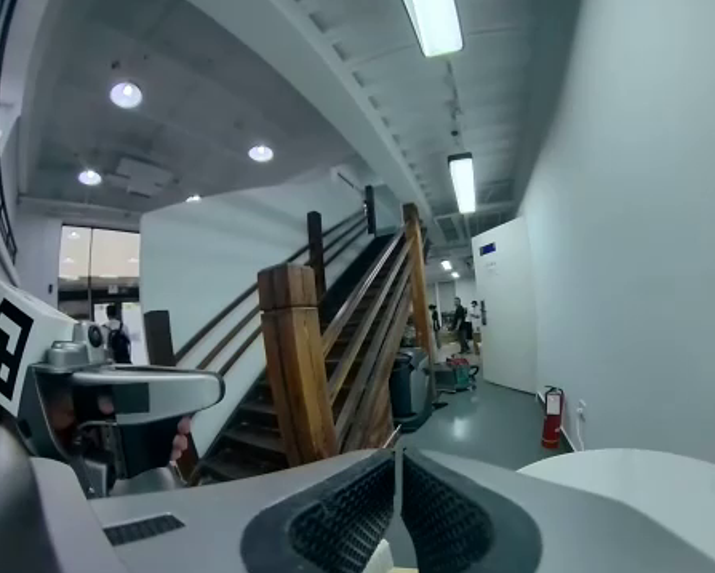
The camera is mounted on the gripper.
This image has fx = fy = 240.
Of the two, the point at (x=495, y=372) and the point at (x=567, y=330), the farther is the point at (x=495, y=372).
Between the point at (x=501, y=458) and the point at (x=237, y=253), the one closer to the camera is the point at (x=501, y=458).
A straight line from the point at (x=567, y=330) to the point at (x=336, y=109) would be 2.14 m long.
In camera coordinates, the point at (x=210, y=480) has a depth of 1.43 m.
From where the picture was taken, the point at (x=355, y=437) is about 1.30 m away.
